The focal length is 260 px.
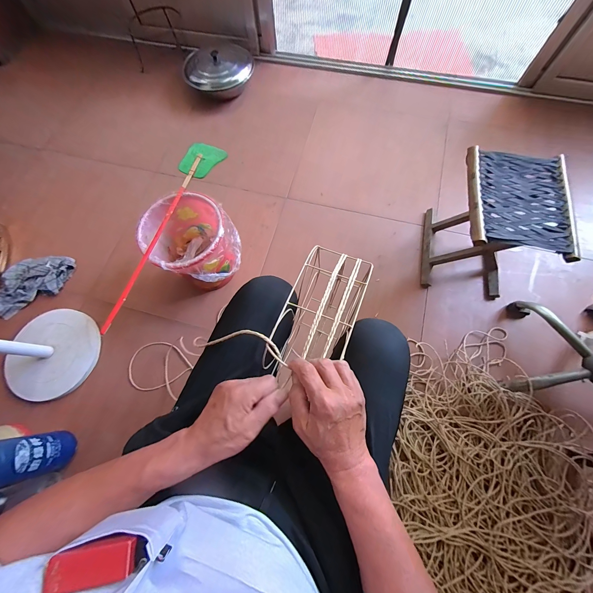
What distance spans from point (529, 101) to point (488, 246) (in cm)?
90.7

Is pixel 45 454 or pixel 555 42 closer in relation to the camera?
pixel 45 454

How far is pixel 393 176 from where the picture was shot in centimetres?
109.2

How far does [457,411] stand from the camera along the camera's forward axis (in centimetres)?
77.4

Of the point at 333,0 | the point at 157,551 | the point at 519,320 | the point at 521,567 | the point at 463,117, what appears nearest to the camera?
the point at 157,551

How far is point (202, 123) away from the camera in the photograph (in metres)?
1.190

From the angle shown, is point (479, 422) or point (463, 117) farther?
point (463, 117)

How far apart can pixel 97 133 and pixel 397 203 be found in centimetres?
138.8

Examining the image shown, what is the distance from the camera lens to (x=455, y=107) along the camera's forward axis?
3.773 feet

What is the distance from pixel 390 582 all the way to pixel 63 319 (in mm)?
1099

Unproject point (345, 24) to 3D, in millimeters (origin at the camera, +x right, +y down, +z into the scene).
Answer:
(301, -1679, 1614)

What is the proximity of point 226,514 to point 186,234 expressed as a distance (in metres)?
0.818

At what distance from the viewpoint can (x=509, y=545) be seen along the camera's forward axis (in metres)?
0.658

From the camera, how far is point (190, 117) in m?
1.213

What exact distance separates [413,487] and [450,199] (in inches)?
38.69

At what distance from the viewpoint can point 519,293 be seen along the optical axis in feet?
2.945

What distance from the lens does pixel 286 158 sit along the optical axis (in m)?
1.127

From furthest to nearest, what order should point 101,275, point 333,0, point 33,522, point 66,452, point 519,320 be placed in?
1. point 333,0
2. point 101,275
3. point 519,320
4. point 66,452
5. point 33,522

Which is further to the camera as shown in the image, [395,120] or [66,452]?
[395,120]

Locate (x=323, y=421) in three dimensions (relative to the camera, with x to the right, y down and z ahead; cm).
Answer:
(3.3, 15.3, 32.0)

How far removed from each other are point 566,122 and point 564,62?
239 mm

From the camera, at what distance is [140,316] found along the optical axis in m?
0.915

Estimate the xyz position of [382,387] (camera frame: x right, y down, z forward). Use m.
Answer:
(0.125, 0.131, 0.379)
